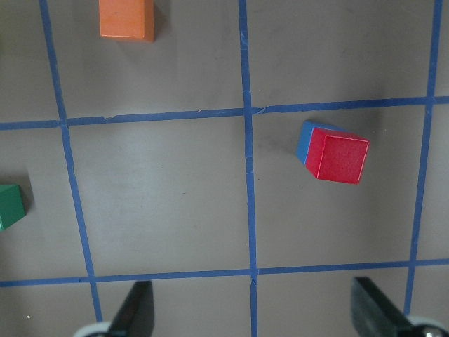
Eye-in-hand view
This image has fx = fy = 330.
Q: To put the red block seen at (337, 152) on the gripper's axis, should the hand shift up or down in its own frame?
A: For pointing at the red block seen at (337, 152), the required vertical shift in the gripper's frame is up.
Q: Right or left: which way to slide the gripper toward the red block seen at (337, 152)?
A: To bring the tool in line with the red block seen at (337, 152), nudge it right.
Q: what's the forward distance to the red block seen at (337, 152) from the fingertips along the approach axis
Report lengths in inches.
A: Counting only the direction the gripper points, the red block seen at (337, 152) is ahead of the jaw tips by 7.5 inches.
